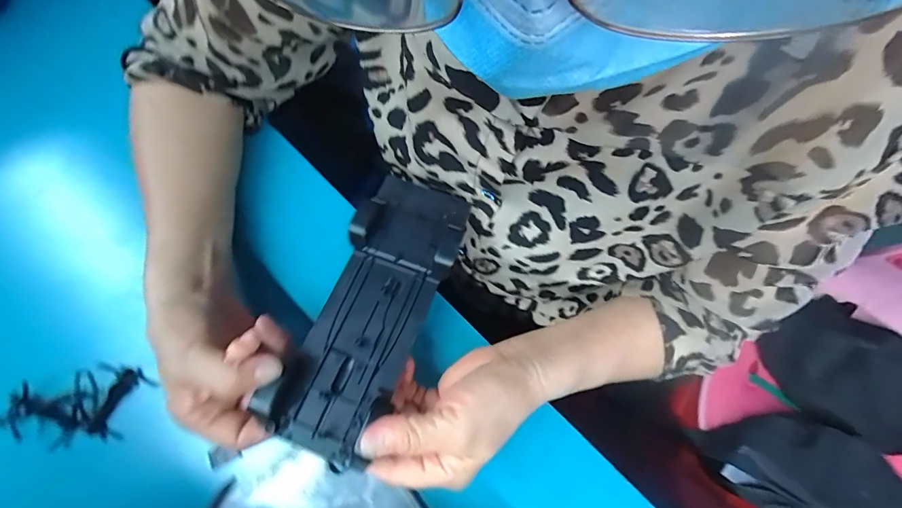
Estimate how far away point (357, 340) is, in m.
0.269
